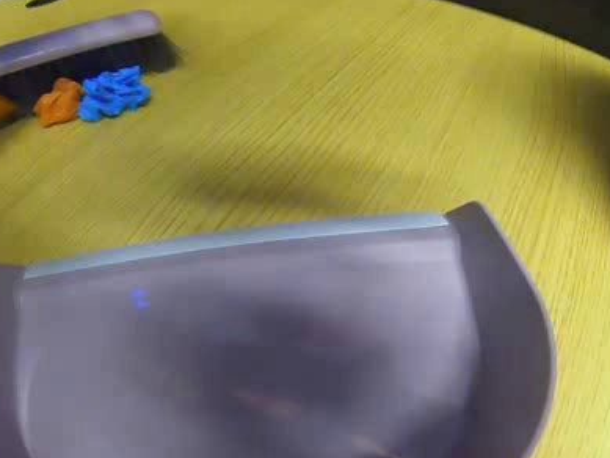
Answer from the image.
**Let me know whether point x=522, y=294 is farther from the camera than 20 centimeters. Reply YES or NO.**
NO.

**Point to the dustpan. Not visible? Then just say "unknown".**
x=242, y=407

